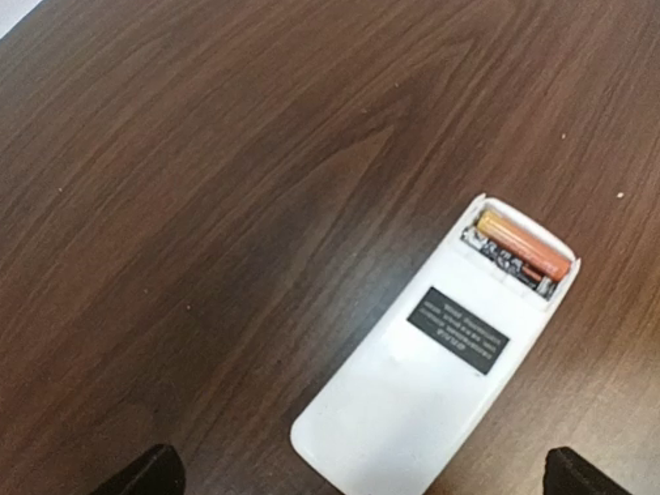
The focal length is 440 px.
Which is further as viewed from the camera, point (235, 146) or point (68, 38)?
point (68, 38)

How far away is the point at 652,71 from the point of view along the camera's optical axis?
20.9 centimetres

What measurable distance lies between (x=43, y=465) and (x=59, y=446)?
1.7 centimetres

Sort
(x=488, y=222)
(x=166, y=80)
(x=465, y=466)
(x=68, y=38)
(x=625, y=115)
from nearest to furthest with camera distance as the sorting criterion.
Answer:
1. (x=465, y=466)
2. (x=488, y=222)
3. (x=625, y=115)
4. (x=166, y=80)
5. (x=68, y=38)

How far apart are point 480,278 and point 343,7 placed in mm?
203

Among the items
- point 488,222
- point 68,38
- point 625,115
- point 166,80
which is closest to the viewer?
point 488,222

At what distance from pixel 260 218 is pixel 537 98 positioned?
161 mm

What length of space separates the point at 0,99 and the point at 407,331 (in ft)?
1.257

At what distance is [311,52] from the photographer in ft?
0.810

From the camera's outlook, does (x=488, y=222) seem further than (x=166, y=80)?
No

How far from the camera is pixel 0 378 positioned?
0.652ft

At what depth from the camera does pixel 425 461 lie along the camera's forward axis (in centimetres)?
14.1

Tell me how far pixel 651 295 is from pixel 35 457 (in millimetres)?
316

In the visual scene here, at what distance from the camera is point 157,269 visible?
0.207 metres

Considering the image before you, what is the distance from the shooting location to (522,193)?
0.192m

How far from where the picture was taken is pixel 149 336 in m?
0.194

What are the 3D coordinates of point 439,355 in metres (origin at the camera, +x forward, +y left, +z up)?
(0.154, -0.040, -0.040)

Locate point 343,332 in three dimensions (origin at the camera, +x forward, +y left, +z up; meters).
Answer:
(0.181, -0.005, -0.035)

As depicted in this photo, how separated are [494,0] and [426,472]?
27.8 cm

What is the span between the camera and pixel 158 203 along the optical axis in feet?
0.728

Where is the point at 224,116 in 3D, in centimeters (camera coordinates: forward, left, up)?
(23.8, 6.1, 7.4)

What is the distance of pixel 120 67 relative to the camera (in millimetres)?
276

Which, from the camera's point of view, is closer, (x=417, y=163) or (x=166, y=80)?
(x=417, y=163)
